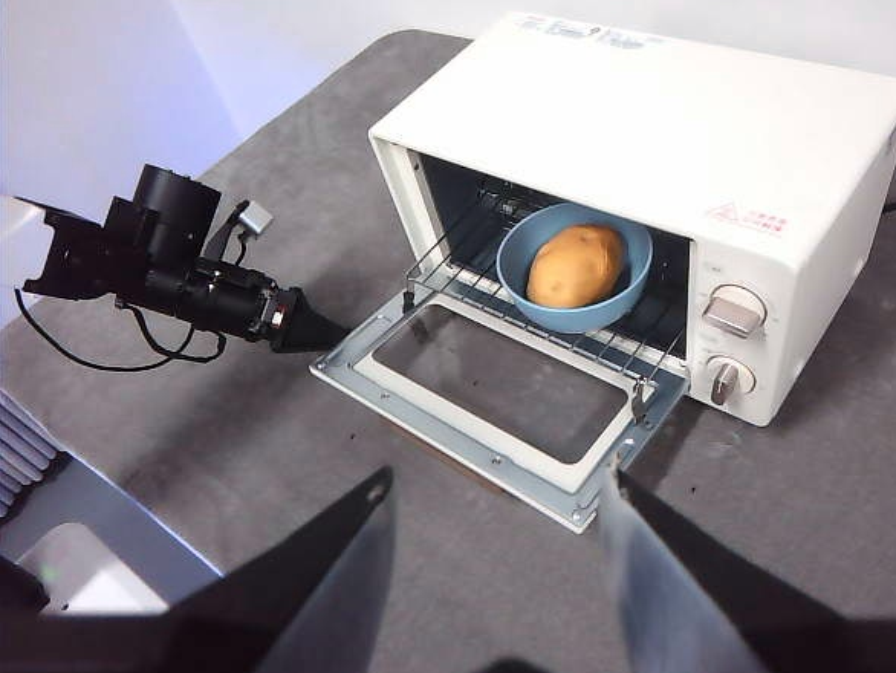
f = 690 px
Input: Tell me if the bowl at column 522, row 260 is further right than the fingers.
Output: yes
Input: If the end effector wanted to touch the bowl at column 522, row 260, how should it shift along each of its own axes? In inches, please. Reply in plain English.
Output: It's 0.7 inches to the right, 2.4 inches down and 17.0 inches forward in the gripper's frame.
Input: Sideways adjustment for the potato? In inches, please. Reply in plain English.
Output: Looks like 2.3 inches to the right.
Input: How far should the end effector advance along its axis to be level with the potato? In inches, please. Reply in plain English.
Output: It's 15.2 inches.
